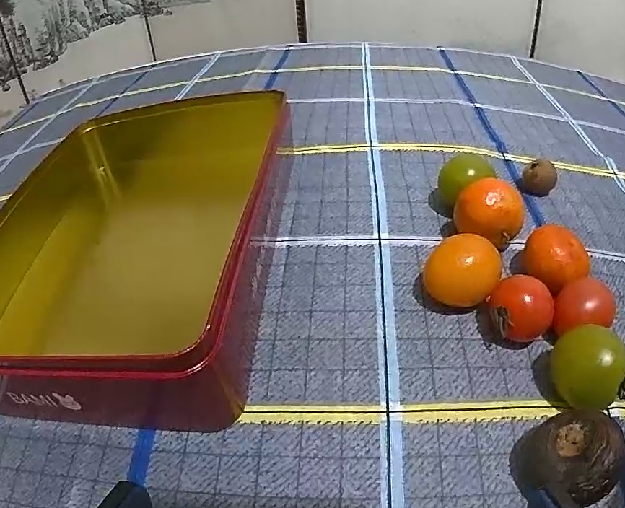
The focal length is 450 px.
[request] How far does the spot at pixel (x=121, y=260) lie from the point of view of this shot?
[reply] 10.2 inches
[request] Which is closer to the camera if you compare the spot at pixel (x=584, y=475) and the spot at pixel (x=160, y=335)?
[reply] the spot at pixel (x=584, y=475)
[request] Which is farther out, the spot at pixel (x=289, y=231) or the spot at pixel (x=608, y=392)?
[reply] the spot at pixel (x=289, y=231)
